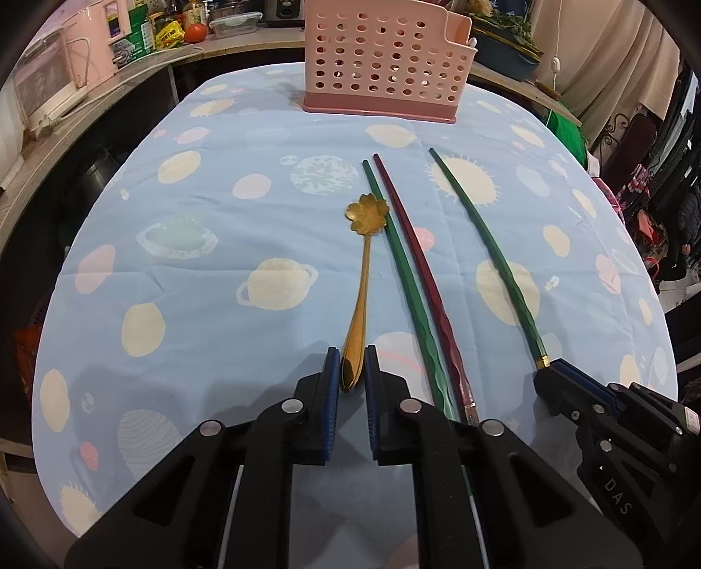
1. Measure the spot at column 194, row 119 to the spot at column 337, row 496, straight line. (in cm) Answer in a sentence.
They're about 38.2 cm apart.
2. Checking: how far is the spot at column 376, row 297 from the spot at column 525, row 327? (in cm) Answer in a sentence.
They're about 10.0 cm apart.
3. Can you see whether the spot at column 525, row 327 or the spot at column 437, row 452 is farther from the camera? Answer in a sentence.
The spot at column 525, row 327 is deeper.
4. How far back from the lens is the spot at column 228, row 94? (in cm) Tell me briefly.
28.4 cm from the camera.
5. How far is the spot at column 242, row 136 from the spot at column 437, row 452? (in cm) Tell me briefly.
Roughly 27.7 cm.
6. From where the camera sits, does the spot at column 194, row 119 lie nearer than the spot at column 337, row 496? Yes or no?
No.
